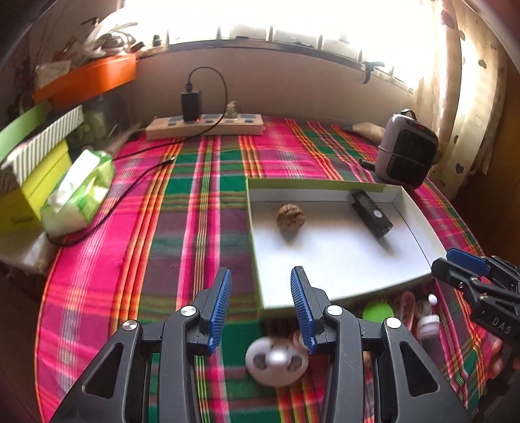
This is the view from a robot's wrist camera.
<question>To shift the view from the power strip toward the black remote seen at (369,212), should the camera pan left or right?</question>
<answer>right</answer>
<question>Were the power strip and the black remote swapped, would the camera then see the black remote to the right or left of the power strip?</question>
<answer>left</answer>
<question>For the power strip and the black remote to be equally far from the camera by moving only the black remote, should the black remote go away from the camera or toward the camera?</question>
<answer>away from the camera</answer>
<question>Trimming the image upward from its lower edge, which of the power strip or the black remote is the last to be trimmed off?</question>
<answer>the power strip</answer>
